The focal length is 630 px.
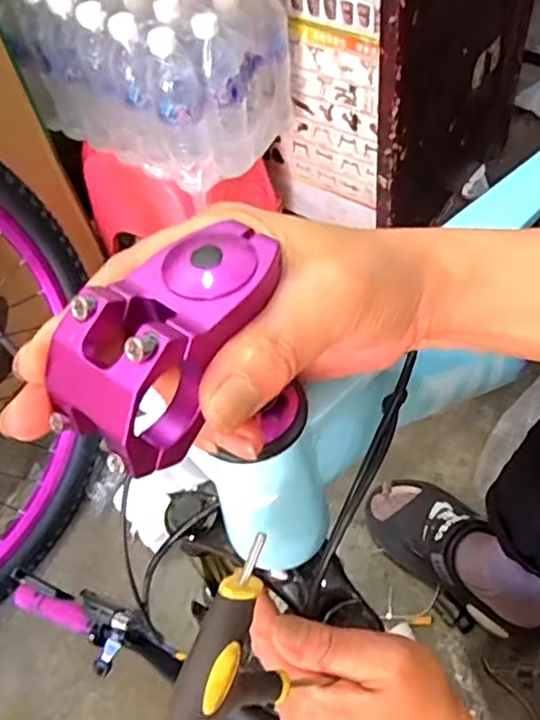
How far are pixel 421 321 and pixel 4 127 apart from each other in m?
0.817

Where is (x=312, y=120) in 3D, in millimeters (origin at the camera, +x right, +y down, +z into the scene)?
(70, -384, 1032)

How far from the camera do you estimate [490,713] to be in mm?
697

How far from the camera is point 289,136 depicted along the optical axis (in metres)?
1.078

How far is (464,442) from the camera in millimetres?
919

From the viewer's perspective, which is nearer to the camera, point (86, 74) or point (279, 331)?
point (279, 331)

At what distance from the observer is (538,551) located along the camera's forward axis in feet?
1.916

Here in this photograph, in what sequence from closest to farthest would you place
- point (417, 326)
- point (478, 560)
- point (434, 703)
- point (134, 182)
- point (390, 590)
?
point (417, 326) → point (434, 703) → point (478, 560) → point (390, 590) → point (134, 182)

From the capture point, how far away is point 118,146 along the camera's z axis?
954 millimetres

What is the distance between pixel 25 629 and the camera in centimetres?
84.4

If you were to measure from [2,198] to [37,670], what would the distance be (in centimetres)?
59.7

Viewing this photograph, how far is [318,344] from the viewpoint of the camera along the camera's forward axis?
0.209 meters

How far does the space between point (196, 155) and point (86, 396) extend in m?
0.760

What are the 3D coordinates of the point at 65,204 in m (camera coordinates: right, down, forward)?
(-0.318, -0.240, 1.011)

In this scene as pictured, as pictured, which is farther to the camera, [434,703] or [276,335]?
[434,703]

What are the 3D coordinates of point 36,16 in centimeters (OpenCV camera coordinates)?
(-31.3, -46.0, 88.7)

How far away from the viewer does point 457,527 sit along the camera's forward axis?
2.456 feet

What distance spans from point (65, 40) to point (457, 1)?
0.543m

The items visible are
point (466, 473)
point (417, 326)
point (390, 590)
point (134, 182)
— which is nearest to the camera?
point (417, 326)

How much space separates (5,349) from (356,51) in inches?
26.85

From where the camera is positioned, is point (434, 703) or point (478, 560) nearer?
point (434, 703)

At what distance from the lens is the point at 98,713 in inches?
30.14

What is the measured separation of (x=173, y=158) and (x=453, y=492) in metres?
0.614
